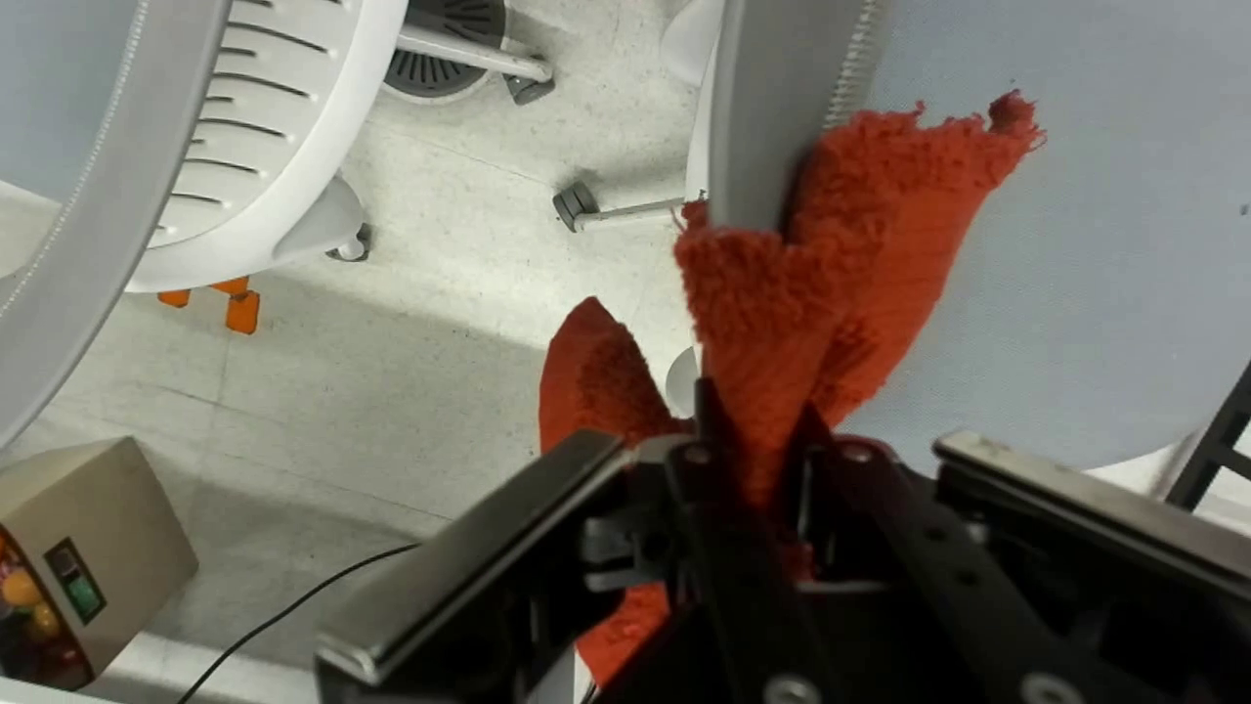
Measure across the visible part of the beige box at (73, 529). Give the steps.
Physical size: about 33.1 cm
Endpoints: (39, 454), (126, 643)
Apparent size = sqrt((126 - 39)^2 + (643 - 454)^2) = 208 px
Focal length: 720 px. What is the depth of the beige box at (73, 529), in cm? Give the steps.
Depth = focal length * physical size / apparent size = 720 * 33.1 / 208 = 114.6 cm
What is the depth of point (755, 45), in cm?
14.5
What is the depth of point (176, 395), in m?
1.194
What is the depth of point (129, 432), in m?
1.211
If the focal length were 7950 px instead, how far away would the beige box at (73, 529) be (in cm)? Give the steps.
Depth = focal length * physical size / apparent size = 7950 * 33.1 / 208 = 1265.1 cm
